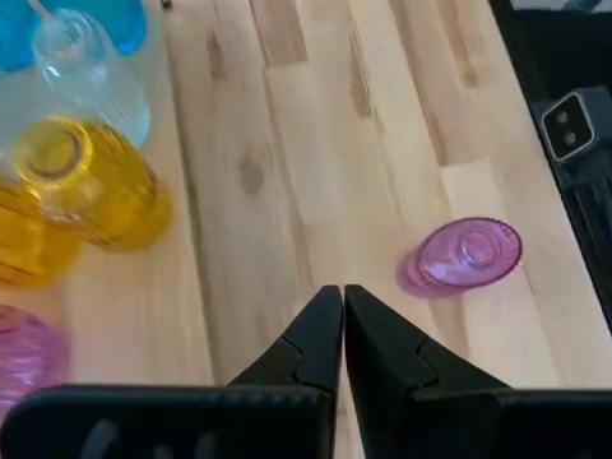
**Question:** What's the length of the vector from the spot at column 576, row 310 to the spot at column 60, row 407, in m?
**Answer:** 0.371 m.

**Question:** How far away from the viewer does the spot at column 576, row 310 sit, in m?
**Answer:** 0.319 m.

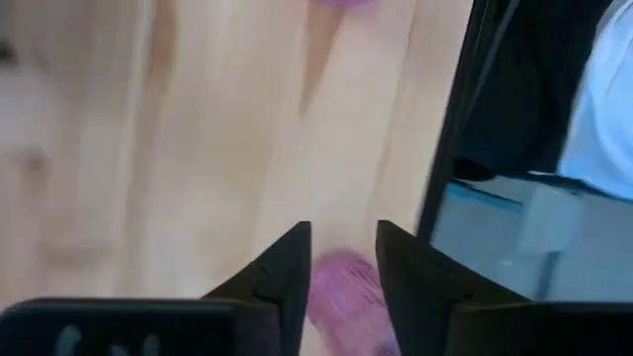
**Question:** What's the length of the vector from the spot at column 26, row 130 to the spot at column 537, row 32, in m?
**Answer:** 0.581 m.

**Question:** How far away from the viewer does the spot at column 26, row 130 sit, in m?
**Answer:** 0.186 m.

